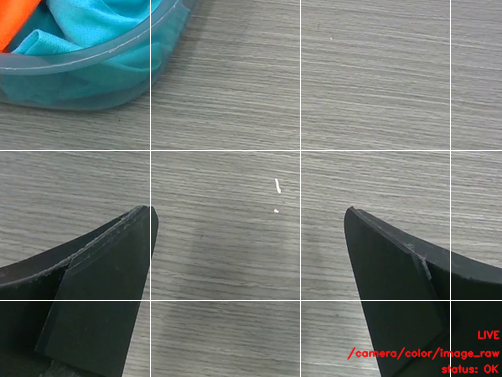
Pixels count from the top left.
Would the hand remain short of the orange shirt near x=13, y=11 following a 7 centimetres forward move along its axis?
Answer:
Yes.
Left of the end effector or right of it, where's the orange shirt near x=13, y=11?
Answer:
Left.
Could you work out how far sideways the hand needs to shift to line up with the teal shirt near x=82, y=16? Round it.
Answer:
Left 10 centimetres.
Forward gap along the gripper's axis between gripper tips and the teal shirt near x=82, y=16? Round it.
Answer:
About 11 centimetres.
